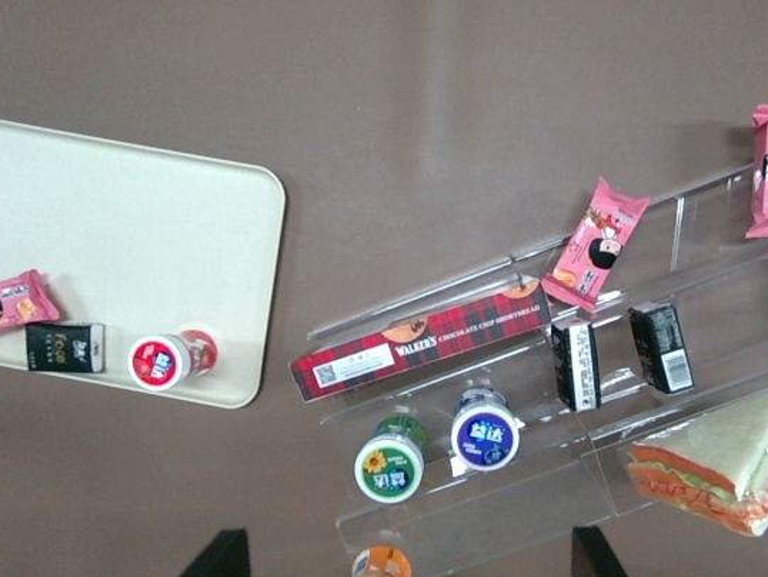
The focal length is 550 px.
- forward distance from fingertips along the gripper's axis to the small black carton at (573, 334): 307 mm
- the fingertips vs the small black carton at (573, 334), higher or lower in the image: Lower
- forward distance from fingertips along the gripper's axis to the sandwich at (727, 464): 209 mm
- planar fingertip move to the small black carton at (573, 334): Right 110 mm, up 22 mm
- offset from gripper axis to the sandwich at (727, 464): Right 195 mm, down 56 mm
